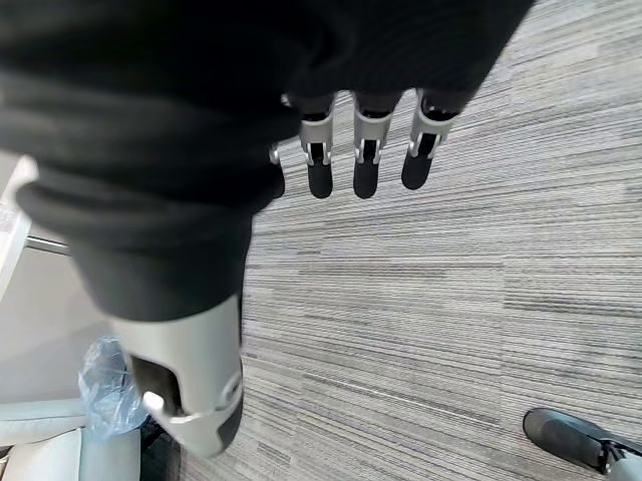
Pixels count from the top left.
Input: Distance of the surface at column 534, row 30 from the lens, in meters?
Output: 0.627 meters
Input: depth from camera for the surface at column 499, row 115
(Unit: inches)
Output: 25.0 inches
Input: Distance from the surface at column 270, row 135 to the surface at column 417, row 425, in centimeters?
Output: 68.9 centimeters
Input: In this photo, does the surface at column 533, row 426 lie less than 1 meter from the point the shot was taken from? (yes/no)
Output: Yes
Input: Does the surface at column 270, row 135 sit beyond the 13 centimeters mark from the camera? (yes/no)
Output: No
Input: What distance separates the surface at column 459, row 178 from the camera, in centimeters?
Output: 65.7 centimeters
